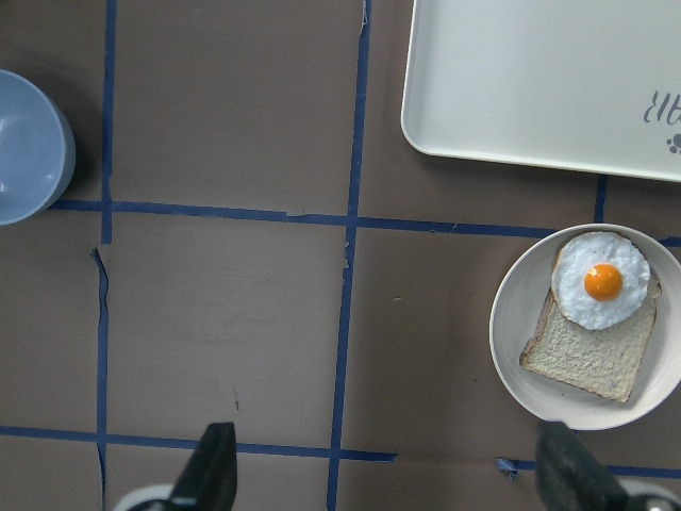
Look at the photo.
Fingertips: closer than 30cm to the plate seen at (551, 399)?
No
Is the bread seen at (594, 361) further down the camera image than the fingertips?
No.
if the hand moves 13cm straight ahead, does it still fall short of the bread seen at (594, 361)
Yes
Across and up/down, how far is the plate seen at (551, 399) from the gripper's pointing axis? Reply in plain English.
In the end effector's frame, pointing the fingers straight at the plate seen at (551, 399) calls for a shift of 19.2cm to the right and 11.7cm down.
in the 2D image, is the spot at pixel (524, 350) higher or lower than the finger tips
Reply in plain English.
In the 2D image, the spot at pixel (524, 350) appears higher than the finger tips.
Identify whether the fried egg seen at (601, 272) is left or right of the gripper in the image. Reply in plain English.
In the photo, the fried egg seen at (601, 272) is found to the right of the gripper.
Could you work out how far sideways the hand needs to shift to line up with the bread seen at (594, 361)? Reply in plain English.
To line the gripper up with the bread seen at (594, 361), it needs to move 22.8cm to the right.
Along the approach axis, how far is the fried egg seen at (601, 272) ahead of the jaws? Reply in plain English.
Ignoring sideways offset, the fried egg seen at (601, 272) is ahead of the fingertips along the gripper's axis by 29.3cm.
